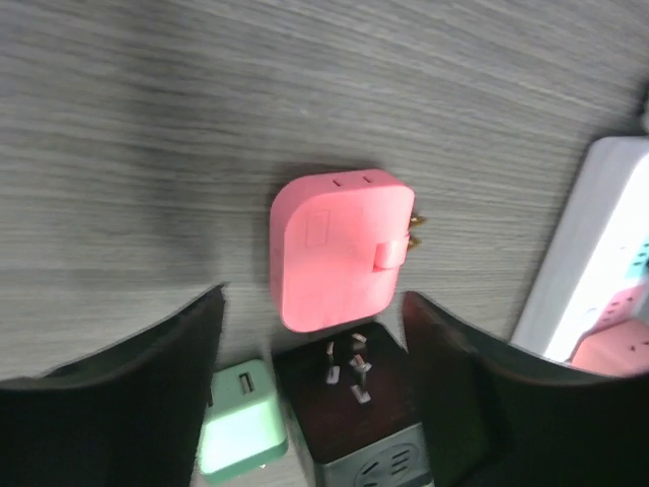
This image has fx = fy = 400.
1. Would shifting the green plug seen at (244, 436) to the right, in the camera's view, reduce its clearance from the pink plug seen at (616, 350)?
yes
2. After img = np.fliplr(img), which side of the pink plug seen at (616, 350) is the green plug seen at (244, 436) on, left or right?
right
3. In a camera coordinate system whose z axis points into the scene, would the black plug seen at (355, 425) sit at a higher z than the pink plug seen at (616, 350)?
no
